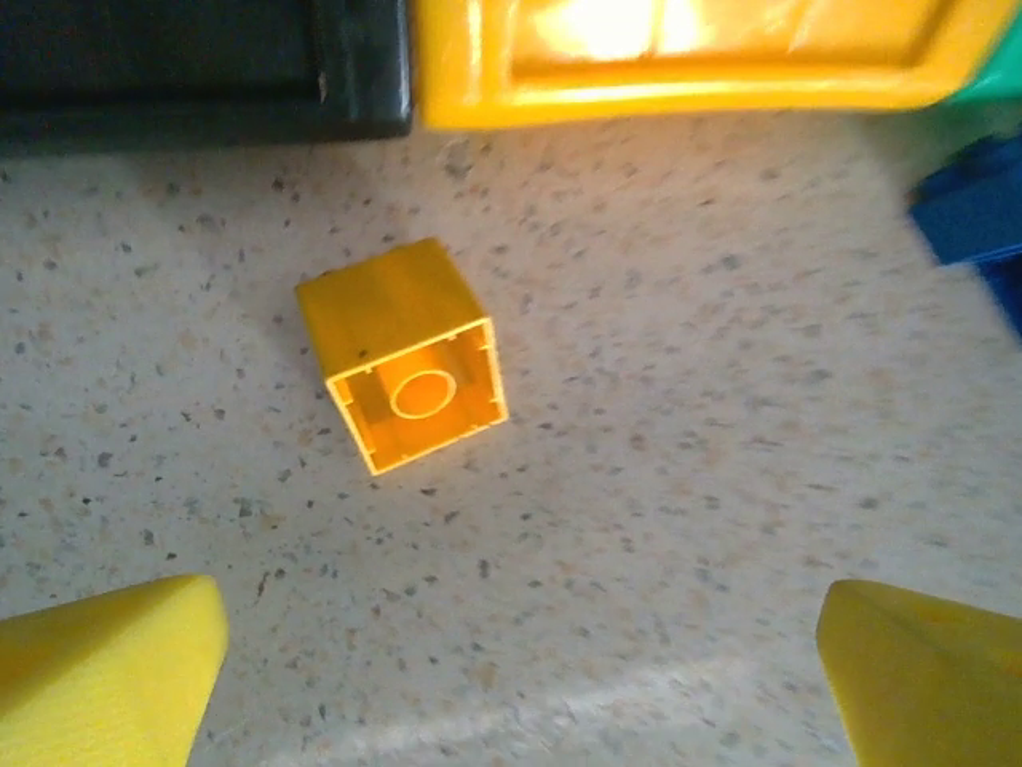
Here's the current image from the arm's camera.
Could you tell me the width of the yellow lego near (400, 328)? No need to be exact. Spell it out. three centimetres
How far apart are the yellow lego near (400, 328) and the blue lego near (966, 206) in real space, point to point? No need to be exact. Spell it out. fourteen centimetres
